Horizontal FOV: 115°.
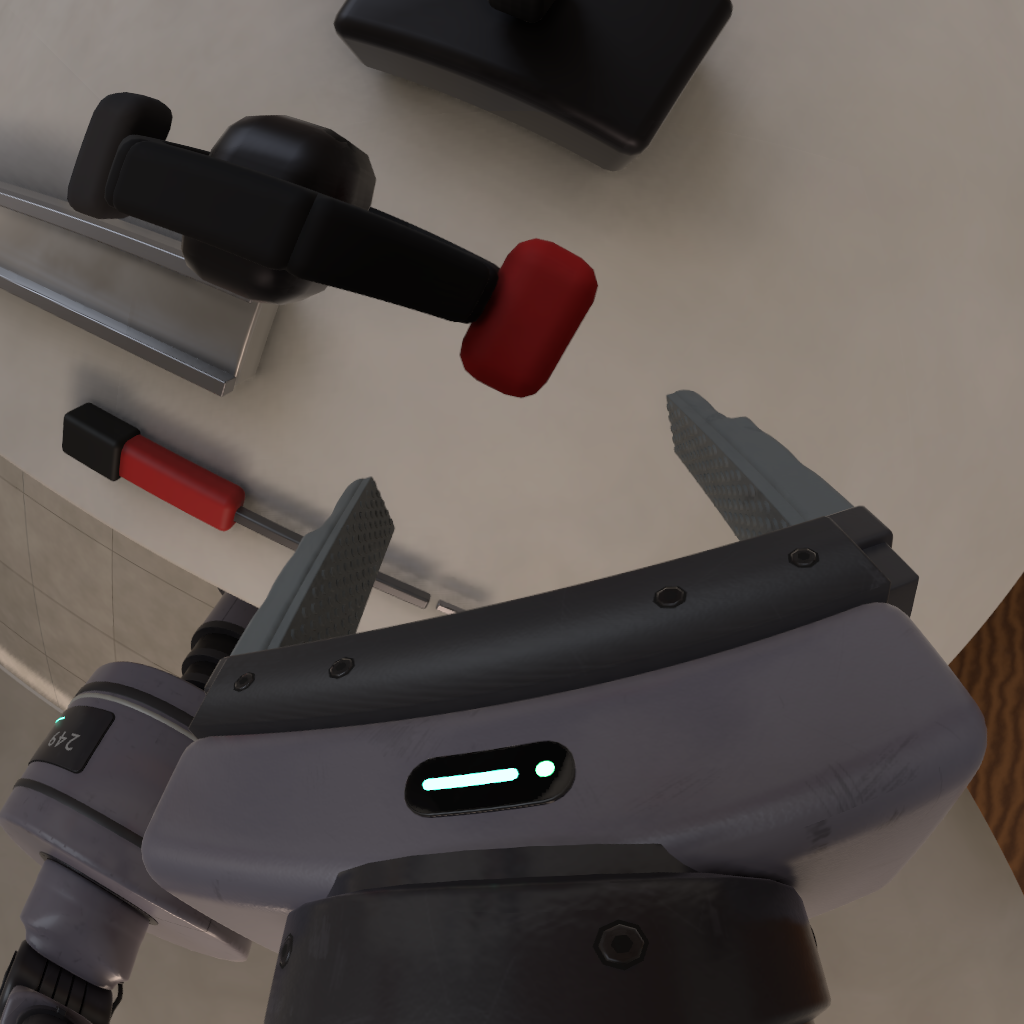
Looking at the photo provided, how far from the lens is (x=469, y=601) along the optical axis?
296 mm

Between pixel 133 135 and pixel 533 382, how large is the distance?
9.5cm

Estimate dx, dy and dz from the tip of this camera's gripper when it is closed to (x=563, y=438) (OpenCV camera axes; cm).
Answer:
(2.1, -1.9, 6.5)

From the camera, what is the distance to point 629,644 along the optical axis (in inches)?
2.45

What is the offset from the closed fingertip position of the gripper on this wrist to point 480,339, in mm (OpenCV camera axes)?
(-10, -13, -98)

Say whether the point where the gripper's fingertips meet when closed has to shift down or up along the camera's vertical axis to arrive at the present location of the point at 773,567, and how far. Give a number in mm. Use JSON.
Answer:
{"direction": "down", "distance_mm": 25}

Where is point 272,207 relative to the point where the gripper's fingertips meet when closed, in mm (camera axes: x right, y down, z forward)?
(-35, -21, -133)

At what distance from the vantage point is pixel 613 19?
0.117 m

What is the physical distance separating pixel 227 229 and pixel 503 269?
4.7 cm

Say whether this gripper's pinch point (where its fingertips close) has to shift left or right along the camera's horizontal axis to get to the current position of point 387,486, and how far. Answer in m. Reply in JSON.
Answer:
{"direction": "left", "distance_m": 0.070}

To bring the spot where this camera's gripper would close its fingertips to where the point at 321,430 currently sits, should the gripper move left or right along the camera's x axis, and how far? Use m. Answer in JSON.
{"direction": "left", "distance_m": 0.102}

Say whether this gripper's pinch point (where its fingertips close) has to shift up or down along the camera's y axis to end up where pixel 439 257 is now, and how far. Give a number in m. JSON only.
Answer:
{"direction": "up", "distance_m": 0.021}

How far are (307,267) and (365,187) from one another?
0.098 ft

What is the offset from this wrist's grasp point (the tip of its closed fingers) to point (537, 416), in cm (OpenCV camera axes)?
(0.8, -2.9, 6.0)

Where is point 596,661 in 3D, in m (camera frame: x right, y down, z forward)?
(0.011, 0.019, 0.061)

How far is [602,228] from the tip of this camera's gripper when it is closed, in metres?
0.117

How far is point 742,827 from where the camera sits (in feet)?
0.120

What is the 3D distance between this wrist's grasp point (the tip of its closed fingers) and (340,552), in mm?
74

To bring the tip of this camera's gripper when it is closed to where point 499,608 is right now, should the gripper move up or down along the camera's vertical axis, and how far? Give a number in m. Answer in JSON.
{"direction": "down", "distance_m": 0.032}

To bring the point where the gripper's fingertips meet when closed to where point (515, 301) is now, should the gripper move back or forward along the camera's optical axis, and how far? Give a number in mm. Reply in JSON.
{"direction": "back", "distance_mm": 102}
